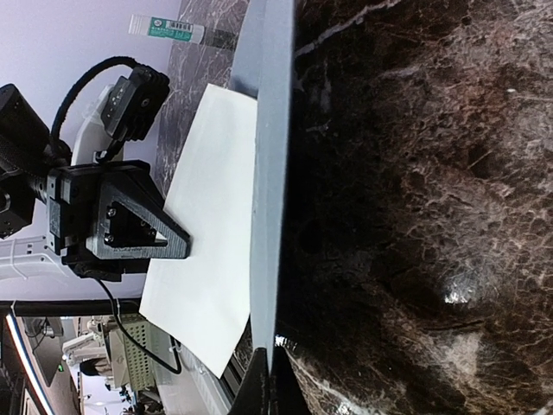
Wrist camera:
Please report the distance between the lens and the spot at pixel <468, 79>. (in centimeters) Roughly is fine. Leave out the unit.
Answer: 7
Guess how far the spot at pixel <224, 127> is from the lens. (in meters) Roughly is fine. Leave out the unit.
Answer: 0.16
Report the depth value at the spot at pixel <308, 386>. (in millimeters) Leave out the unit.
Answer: 135
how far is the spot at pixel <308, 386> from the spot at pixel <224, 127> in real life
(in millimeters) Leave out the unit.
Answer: 150
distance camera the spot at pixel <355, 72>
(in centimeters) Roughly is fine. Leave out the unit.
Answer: 11
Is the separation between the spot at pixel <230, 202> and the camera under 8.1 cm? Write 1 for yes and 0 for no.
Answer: 0
